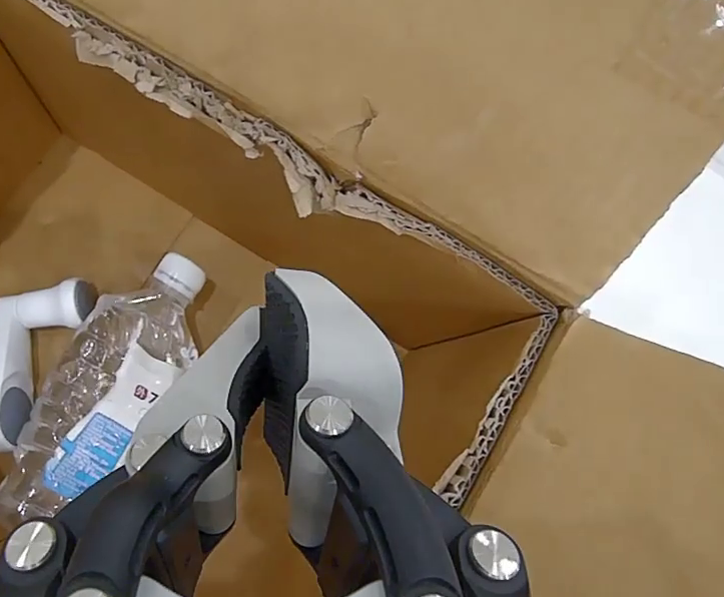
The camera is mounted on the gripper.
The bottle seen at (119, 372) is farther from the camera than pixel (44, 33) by 5.8 centimeters.
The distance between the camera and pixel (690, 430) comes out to 16.3 centimeters.
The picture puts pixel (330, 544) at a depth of 8.4 centimeters.
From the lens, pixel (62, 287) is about 26.6 centimeters away.
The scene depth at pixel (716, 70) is 15.7 centimeters.
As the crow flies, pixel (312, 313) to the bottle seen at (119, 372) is 19.7 centimeters.
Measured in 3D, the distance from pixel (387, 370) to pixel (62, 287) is 25.7 centimeters.
